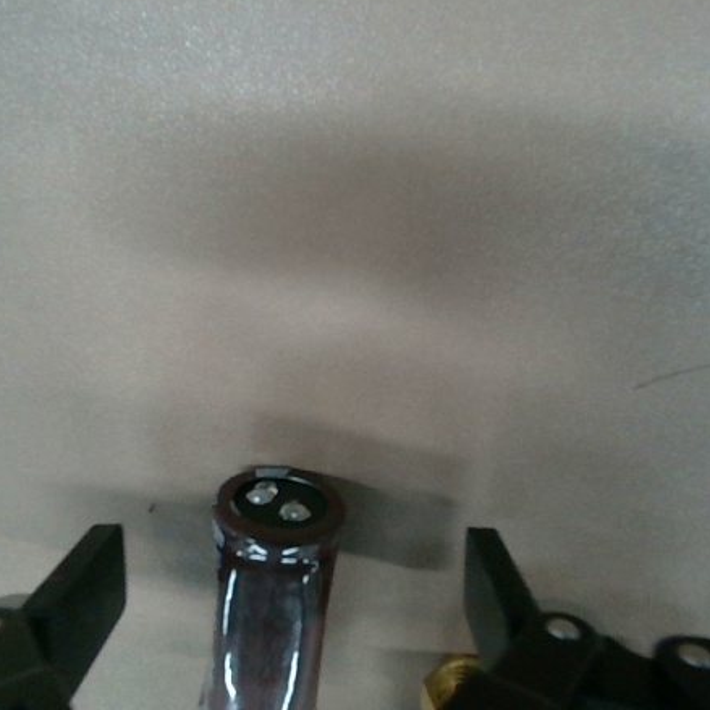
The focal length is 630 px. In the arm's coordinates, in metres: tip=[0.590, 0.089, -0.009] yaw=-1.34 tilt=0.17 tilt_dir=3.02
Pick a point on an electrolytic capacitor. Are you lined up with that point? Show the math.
Electrolytic capacitor: at (280, 516)
Going straight down, the gripper lands at: (294, 565)
Offset right in the image ≈ 0.000 m
Offset up in the image ≈ 0.028 m
Image right, in the arm's axes = (cos(yaw), sin(yaw)) = (cos(-1.34), sin(-1.34)) = (0.229, -0.973)
Image up, in the arm's axes = (-sin(yaw), cos(yaw)) = (0.973, 0.229)
Move = offset right × image right + offset up × image up = 0.000 × (0.229, -0.973) + 0.028 × (0.973, 0.229) = (0.027, 0.006) m
Target = tip + move = (0.590, 0.089) + (0.027, 0.006) = (0.617, 0.095) m
Distance to move = √(0.027² + 0.006²) = 0.028 m
Lined up (within 0.02 m)? 0.028 ≥ 0.02, so no
